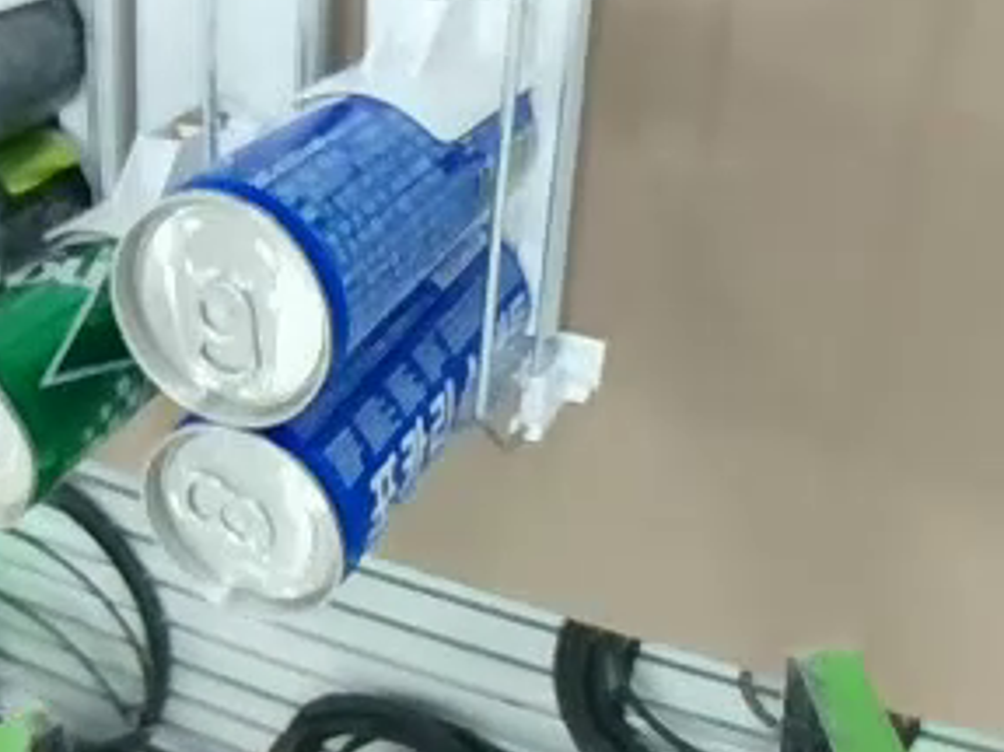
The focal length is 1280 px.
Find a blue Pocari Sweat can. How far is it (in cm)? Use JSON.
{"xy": [267, 267], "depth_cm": 24.4}
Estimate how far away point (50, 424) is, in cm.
29.4
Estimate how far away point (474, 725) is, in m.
0.691
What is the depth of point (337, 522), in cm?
26.7
